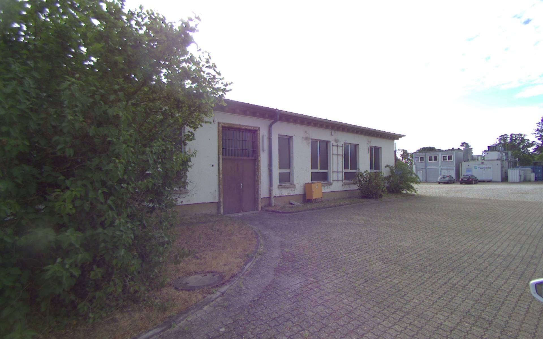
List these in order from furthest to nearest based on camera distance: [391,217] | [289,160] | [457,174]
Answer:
1. [457,174]
2. [289,160]
3. [391,217]

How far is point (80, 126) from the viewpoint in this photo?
2.85 m

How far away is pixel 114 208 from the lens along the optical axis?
10.3ft

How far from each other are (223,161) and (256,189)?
6.10 feet

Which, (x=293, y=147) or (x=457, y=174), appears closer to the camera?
(x=293, y=147)

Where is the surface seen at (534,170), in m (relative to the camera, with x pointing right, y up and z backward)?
(45.13, 0.15, -48.16)

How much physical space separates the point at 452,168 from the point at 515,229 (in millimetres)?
51829

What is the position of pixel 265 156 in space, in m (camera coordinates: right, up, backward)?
(-0.35, 0.62, -12.09)

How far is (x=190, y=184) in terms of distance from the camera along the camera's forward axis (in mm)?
9692

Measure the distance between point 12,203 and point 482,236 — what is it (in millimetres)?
8968

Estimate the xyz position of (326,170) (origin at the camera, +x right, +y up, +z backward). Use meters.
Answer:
(2.93, 0.06, -15.29)

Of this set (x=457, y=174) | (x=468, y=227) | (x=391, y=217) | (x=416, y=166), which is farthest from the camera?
(x=416, y=166)

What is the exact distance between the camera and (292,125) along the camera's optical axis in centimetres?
1326

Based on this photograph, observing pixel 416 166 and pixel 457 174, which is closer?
pixel 457 174

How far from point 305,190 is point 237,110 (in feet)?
16.6

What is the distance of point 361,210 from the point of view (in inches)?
441

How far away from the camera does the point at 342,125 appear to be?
15.5m

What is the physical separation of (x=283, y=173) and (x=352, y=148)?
5.55m

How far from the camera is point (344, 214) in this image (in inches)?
404

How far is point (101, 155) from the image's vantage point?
2820 millimetres

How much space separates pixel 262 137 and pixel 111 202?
9.10 m

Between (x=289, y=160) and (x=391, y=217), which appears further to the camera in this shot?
(x=289, y=160)

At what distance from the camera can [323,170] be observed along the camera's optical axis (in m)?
15.2
